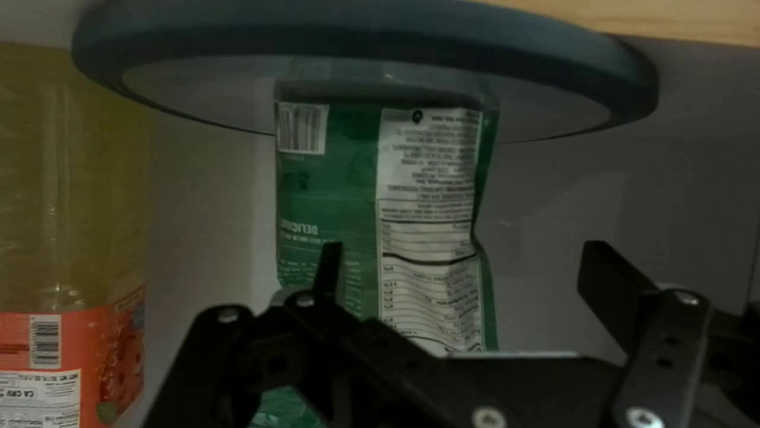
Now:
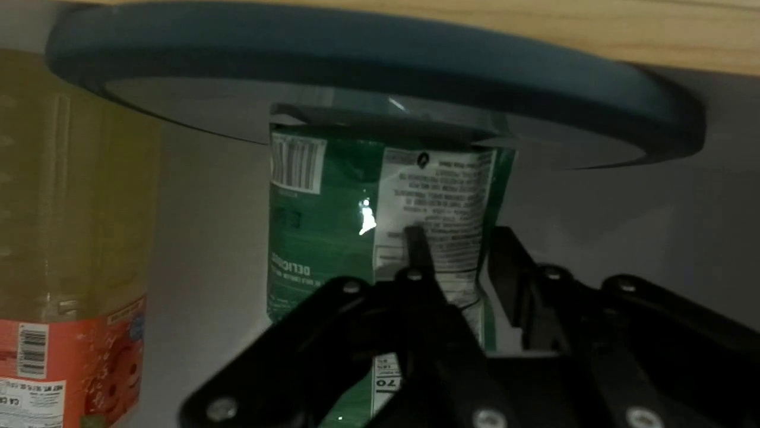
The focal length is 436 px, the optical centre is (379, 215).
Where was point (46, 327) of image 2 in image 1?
[58, 317]
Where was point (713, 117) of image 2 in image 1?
[662, 80]
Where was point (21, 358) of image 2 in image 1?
[34, 350]
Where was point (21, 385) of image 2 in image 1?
[35, 377]
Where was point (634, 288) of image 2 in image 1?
on the gripper
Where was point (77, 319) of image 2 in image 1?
[87, 308]
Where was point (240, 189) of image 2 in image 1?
[221, 179]
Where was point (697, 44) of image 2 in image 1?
[655, 16]
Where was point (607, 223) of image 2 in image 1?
[566, 189]
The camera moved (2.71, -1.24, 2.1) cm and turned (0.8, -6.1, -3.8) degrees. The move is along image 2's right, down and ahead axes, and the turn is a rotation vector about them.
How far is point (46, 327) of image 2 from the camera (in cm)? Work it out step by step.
Same point in image 1: (58, 317)
Lens distortion: small
Corrected for the turn = (58, 317) rotated by (-0.8, 6.1, 3.8) degrees = (118, 298)
Parallax in x = 118 - 46 = 72 px
Pixels from centre = 118 - 379 = -261 px
Depth = (focal length * move right - pixels from centre * move ahead) / parallax = (436 * 2.71 - (-261) * 2.1) / 72 = (1181.56 - (-548.1)) / 72 = 1729.66 / 72 = 24.0 cm
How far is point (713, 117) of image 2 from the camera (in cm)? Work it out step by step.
Same point in image 1: (662, 80)
Lens distortion: small
Corrected for the turn = (662, 80) rotated by (-0.8, 6.1, 3.8) degrees = (741, 98)
Parallax in x = 741 - 713 = 28 px
Pixels from centre = 741 - 379 = 362 px
Depth = (focal length * move right - pixels from centre * move ahead) / parallax = (436 * 2.71 - 362 * 2.1) / 28 = (1181.56 - 760.2) / 28 = 421.36 / 28 = 15.0 cm
